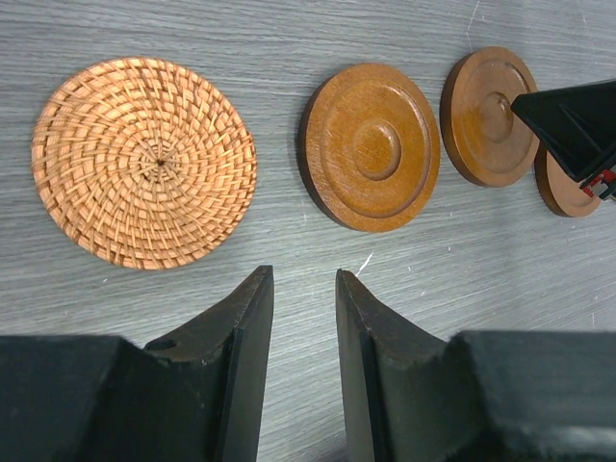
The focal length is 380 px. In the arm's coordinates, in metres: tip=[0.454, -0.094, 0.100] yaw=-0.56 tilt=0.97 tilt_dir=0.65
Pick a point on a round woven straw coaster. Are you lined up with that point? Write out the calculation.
Round woven straw coaster: pixel (144, 161)
Where the gripper would land if it went straight down: (242, 261)
Error right in the image ≈ -0.054 m
Error up in the image ≈ 0.052 m
Image right, in the arm's axes = (cos(yaw), sin(yaw)) = (cos(-0.56), sin(-0.56)) = (0.847, -0.531)
Image up, in the arm's axes = (-sin(yaw), cos(yaw)) = (0.531, 0.847)
Move = error right · image right + error up · image up = -0.054 · (0.847, -0.531) + 0.052 · (0.531, 0.847) = (-0.018, 0.073) m
New position = tip + move = (0.454, -0.094) + (-0.018, 0.073) = (0.436, -0.021) m
Length of the move = √((-0.018)² + 0.073²) = 0.075 m
Lined up (within 0.02 m)? 0.075 ≥ 0.02, so no
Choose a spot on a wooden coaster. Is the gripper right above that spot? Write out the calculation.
Wooden coaster: pixel (369, 132)
Where the gripper would land if it went straight down: (242, 261)
Error right in the image ≈ 0.081 m
Error up in the image ≈ 0.083 m
Image right, in the arm's axes = (cos(yaw), sin(yaw)) = (cos(-0.56), sin(-0.56)) = (0.847, -0.531)
Image up, in the arm's axes = (-sin(yaw), cos(yaw)) = (0.531, 0.847)
Move = error right · image right + error up · image up = 0.081 · (0.847, -0.531) + 0.083 · (0.531, 0.847) = (0.113, 0.027) m
New position = tip + move = (0.454, -0.094) + (0.113, 0.027) = (0.567, -0.067) m
Length of the move = √(0.113² + 0.027²) = 0.116 m
Lined up (within 0.02 m)? 0.116 ≥ 0.02, so no
